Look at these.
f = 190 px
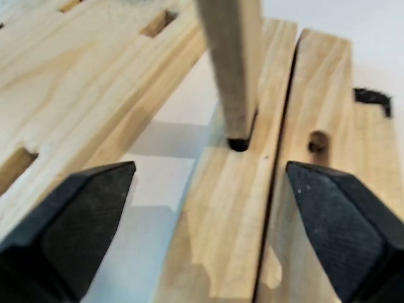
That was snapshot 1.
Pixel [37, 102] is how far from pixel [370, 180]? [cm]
20 centimetres.

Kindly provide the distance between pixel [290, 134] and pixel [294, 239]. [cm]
6 centimetres.

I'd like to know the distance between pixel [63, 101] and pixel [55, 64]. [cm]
4 centimetres.

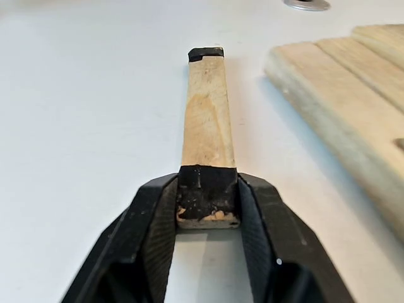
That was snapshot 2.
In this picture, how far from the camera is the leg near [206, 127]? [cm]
11 centimetres.

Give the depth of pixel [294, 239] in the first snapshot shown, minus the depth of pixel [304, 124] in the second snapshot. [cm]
-3 centimetres.

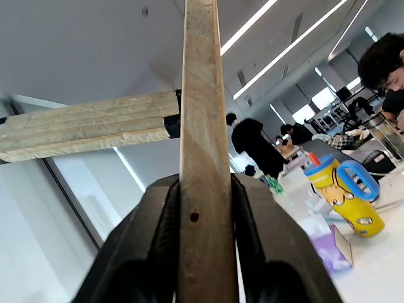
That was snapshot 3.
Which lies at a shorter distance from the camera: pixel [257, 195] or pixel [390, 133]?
Pixel [257, 195].

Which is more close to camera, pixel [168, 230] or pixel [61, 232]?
Pixel [168, 230].

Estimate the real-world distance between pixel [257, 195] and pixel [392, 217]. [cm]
61 centimetres.

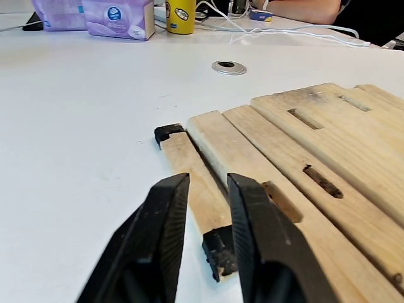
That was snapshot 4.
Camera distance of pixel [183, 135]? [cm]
18 centimetres.

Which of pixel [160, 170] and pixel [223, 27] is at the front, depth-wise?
Pixel [160, 170].

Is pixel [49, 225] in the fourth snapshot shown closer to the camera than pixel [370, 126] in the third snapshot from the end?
No.

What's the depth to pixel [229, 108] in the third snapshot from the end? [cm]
13 centimetres.

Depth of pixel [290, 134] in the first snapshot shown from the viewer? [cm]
11 centimetres.

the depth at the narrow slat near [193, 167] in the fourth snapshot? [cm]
15 centimetres.

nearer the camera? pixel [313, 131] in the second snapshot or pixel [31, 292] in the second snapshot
Pixel [31, 292] in the second snapshot.

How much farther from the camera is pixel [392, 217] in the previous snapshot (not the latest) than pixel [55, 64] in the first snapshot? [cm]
34 centimetres.

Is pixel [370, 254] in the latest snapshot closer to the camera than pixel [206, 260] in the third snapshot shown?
No.

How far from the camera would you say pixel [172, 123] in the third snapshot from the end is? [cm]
12 centimetres.

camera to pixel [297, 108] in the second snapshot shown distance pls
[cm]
12 centimetres.

